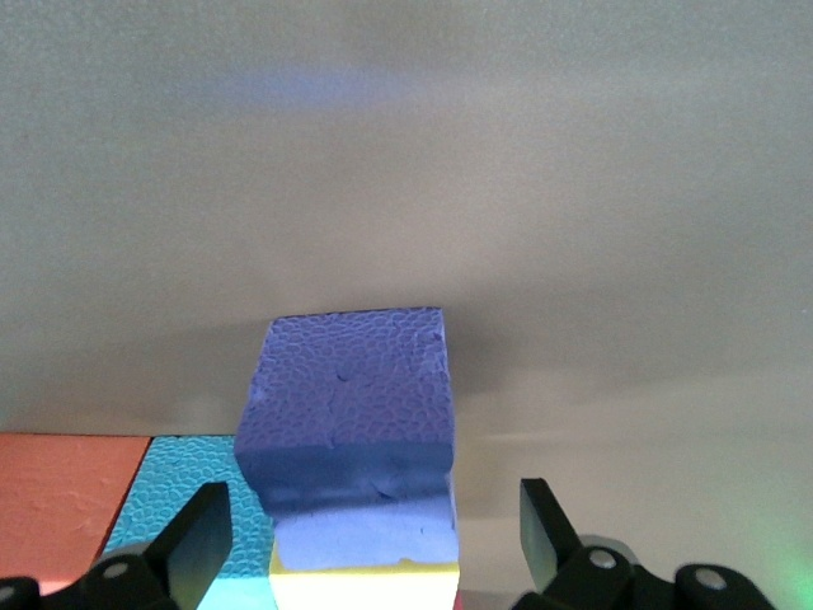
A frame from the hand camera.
Which lies at a smaller distance from the gripper's fingertips, the purple block near (348, 422) or the light blue block near (179, 463)?

the purple block

I need the purple block near (348, 422) at the orange block near (64, 483). Do I move it left or right in the picture?

left

If the gripper moves 0.4 in forward, will its fingertips undershoot the orange block near (64, 483)? True or false?

true

